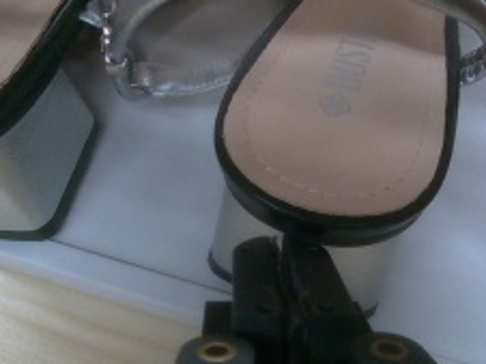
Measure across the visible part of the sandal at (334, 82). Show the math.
Actual span: about 4.4 cm
Edges: (256, 45), (452, 138)
Apparent span = sqrt((452 - 256)^2 + (138 - 45)^2) = 217 px
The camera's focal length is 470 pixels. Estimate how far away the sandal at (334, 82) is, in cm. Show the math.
Depth = focal length * actual span / apparent span = 470 * 4.4 / 217 = 9.5 cm
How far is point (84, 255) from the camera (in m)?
0.145
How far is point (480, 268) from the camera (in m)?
0.140
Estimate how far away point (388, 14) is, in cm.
10.5
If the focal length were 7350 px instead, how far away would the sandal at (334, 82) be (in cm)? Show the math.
Depth = focal length * actual span / apparent span = 7350 * 4.4 / 217 = 149.0 cm
